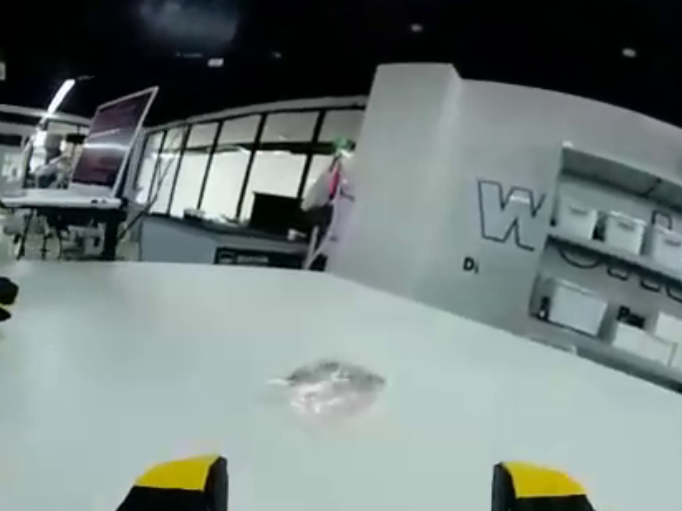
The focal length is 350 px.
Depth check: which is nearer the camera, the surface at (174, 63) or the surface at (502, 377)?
The surface at (502, 377) is closer.

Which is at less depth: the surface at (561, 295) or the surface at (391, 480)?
The surface at (391, 480) is nearer the lens.

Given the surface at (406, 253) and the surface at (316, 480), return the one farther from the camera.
I think the surface at (406, 253).

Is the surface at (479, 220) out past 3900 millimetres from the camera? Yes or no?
No

